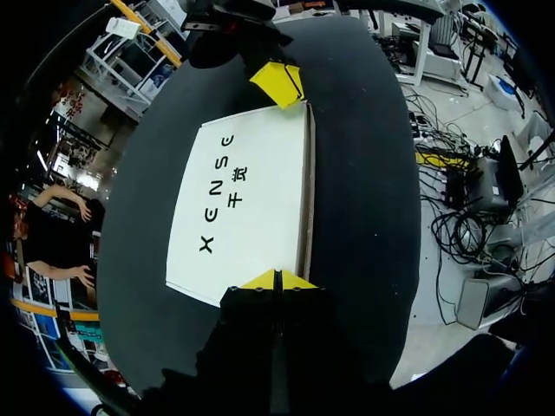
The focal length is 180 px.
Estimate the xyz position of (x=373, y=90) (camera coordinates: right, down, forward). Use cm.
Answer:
(12.4, -14.8, 18.4)

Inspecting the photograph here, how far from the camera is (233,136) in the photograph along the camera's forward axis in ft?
0.55

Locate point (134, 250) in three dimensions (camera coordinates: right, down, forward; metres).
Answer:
(-0.258, 0.084, 0.245)

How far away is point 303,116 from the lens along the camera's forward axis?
14.7cm

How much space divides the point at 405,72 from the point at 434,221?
4.040 ft

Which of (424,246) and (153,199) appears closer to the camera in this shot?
(153,199)

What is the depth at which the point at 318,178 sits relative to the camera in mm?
175

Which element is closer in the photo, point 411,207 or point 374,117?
point 411,207

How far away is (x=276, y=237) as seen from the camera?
4.90 inches

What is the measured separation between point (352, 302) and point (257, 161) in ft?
0.48

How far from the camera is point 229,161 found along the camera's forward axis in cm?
15.9

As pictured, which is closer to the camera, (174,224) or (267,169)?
(267,169)

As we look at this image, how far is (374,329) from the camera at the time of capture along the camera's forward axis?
0.380ft

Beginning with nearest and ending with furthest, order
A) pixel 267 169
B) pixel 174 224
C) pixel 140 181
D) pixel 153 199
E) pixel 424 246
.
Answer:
1. pixel 267 169
2. pixel 174 224
3. pixel 153 199
4. pixel 140 181
5. pixel 424 246

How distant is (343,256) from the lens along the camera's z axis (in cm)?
14.7

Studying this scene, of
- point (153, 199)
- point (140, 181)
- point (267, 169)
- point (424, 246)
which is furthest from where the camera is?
point (424, 246)

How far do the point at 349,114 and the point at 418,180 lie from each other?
10.7 cm

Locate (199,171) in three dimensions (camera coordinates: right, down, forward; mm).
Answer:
(-79, -32, 170)

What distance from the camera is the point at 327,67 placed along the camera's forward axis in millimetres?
220

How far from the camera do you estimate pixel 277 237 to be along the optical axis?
124 mm

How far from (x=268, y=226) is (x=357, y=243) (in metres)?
0.08

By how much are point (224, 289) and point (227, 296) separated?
0.06m

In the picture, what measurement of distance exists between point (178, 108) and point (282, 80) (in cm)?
33.3
